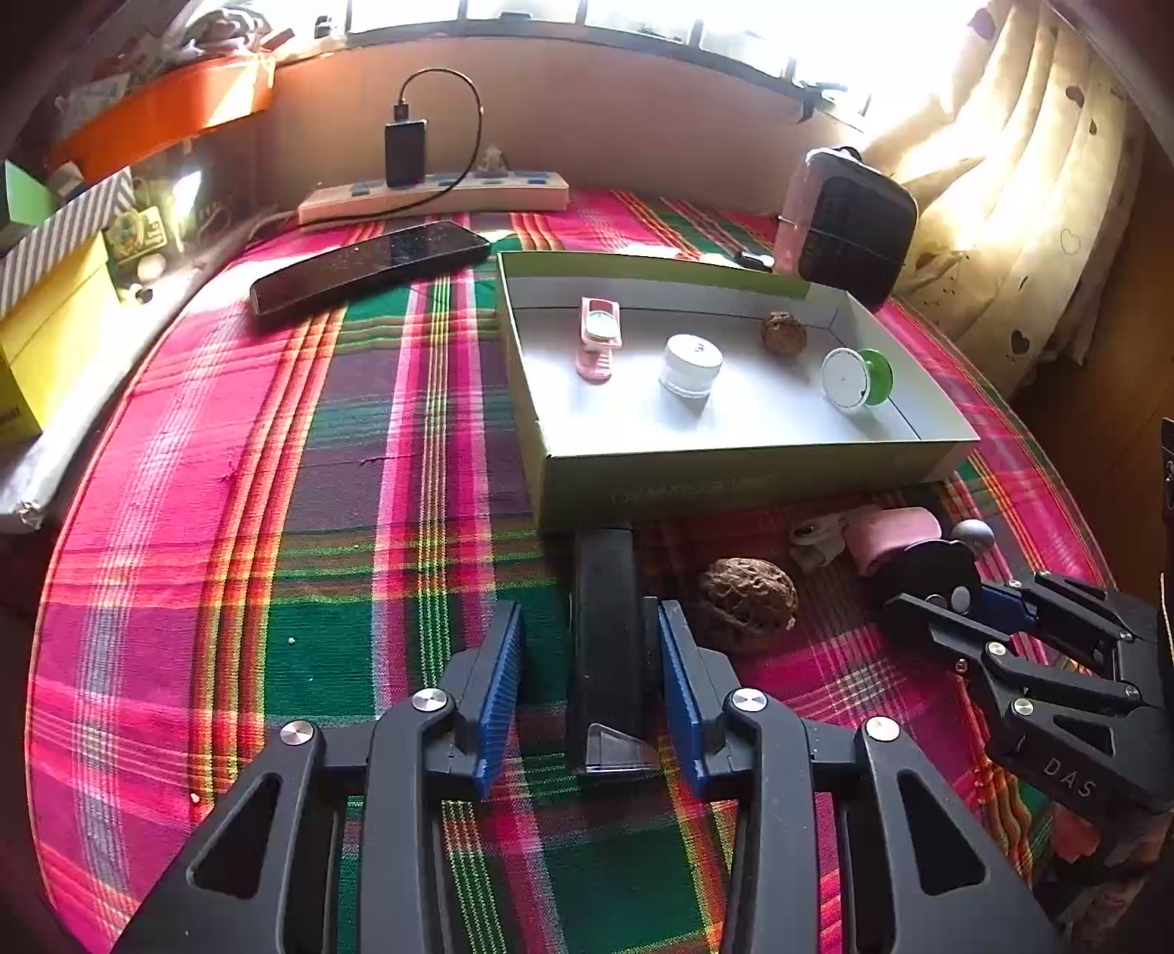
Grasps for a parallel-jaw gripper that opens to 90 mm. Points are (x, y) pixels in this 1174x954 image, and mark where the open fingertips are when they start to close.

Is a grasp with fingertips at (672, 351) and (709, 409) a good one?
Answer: Yes

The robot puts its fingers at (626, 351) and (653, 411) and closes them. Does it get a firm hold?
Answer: No

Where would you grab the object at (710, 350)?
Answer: [[638, 360], [732, 396]]

